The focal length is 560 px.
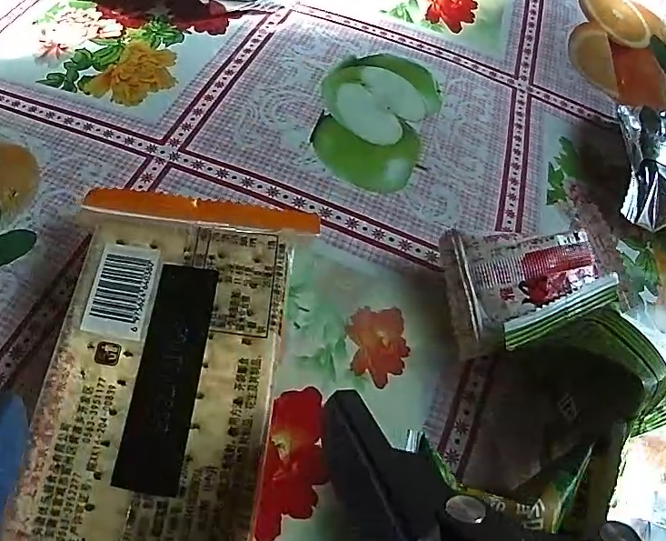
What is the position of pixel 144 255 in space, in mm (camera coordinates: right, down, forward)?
(-49, -4, 139)

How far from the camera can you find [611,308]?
0.510ft

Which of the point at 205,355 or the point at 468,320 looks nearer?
the point at 205,355

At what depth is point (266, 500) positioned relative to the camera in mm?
133

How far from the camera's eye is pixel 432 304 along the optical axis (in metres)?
0.174

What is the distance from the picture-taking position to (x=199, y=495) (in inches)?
4.33

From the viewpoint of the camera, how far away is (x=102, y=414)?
0.379 feet

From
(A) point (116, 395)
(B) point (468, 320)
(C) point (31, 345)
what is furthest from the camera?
(B) point (468, 320)

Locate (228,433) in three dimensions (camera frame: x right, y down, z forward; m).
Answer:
(-0.022, 0.036, 0.120)

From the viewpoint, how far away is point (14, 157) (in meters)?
0.177

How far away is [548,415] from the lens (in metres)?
0.160

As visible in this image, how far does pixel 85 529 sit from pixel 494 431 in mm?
112

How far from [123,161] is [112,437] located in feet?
0.349

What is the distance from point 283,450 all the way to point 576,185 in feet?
0.530

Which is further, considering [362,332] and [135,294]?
[362,332]

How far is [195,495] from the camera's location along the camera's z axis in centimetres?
11.0

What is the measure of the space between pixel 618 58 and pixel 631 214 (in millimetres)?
107

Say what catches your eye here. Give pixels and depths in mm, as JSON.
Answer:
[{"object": "tablecloth", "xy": [369, 18], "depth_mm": 260}]
